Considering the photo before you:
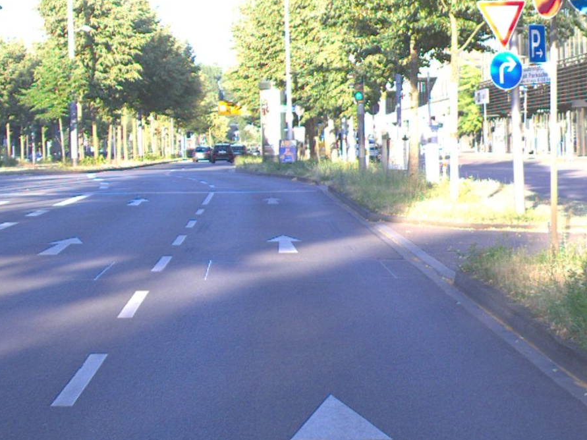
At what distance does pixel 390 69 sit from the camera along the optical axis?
5670 cm

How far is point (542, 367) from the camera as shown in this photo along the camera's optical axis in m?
14.6

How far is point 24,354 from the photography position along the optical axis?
15.8 meters

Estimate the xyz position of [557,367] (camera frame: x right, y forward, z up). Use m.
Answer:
(1.72, 14.73, -0.96)

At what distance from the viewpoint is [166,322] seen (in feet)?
59.5

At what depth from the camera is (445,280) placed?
22884mm

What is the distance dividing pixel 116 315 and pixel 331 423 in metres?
7.12

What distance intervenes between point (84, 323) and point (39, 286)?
4.22 meters

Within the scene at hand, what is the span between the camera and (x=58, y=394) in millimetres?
13287

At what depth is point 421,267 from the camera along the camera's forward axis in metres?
25.4

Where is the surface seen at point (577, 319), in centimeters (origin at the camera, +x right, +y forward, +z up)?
(192, 1528, -67)

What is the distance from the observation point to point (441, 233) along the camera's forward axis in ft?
105

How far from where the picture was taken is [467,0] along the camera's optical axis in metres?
39.0

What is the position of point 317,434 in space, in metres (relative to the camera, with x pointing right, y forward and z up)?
(0.13, 11.56, -1.09)

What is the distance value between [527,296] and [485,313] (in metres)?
0.48
